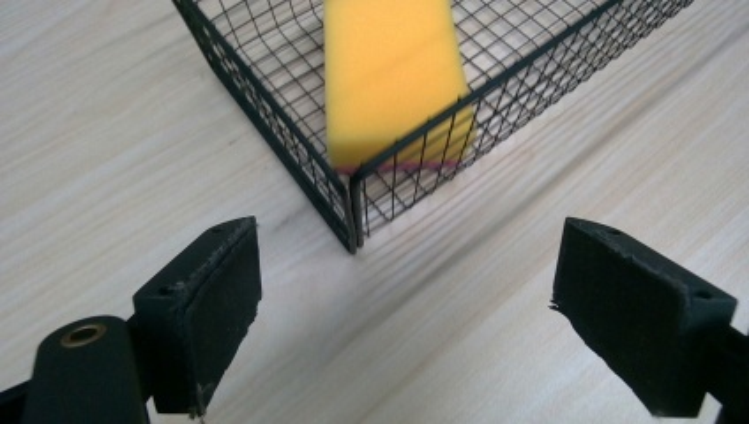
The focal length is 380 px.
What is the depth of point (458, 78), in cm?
18.3
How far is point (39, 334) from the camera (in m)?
0.18
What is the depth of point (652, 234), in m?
0.19
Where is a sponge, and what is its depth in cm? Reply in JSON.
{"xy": [394, 80], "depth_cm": 18.1}
